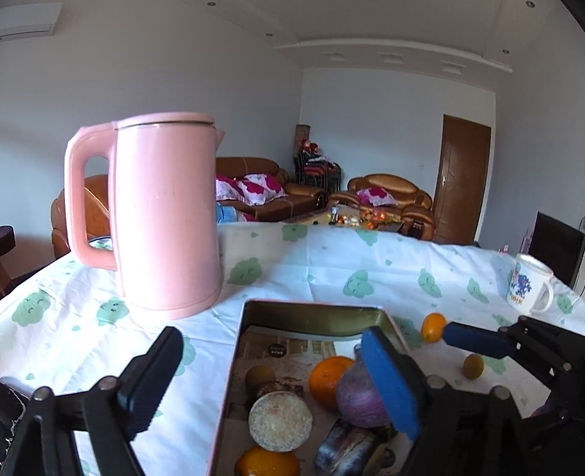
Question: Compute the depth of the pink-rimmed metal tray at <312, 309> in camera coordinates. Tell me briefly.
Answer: The camera is 0.257 m from the pink-rimmed metal tray at <312, 309>.

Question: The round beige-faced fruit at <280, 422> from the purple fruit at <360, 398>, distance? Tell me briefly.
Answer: The distance is about 0.049 m.

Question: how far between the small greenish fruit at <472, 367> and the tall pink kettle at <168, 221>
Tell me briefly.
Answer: Close to 0.368 m.

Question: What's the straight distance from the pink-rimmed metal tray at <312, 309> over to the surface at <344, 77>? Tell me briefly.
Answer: Just about 4.887 m.

